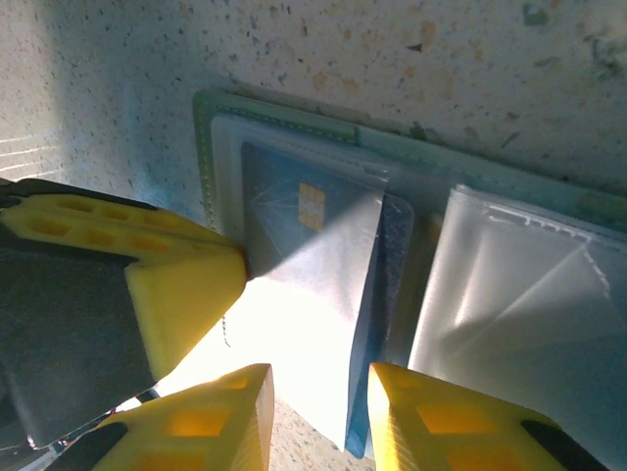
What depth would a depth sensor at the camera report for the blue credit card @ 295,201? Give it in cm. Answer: approximately 10.0 centimetres
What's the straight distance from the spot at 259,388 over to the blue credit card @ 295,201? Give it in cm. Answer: approximately 4.7 centimetres
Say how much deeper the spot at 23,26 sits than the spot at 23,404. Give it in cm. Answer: approximately 11.6 centimetres
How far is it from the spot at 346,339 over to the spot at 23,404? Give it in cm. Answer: approximately 8.2 centimetres
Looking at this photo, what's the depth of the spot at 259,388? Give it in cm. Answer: approximately 7.5 centimetres
